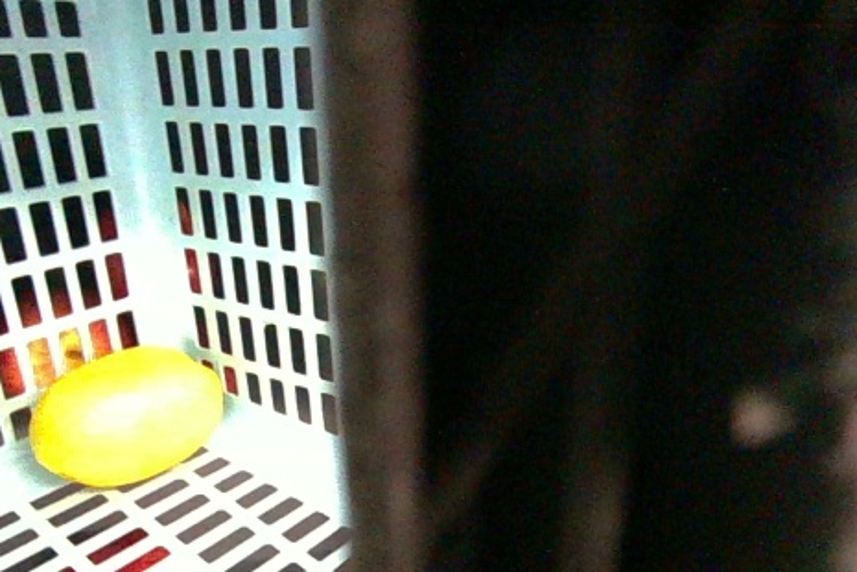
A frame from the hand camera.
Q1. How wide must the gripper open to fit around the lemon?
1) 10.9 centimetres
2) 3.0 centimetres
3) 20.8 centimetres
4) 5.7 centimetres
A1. 4

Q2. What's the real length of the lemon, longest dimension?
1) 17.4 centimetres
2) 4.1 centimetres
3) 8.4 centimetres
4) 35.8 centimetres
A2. 3

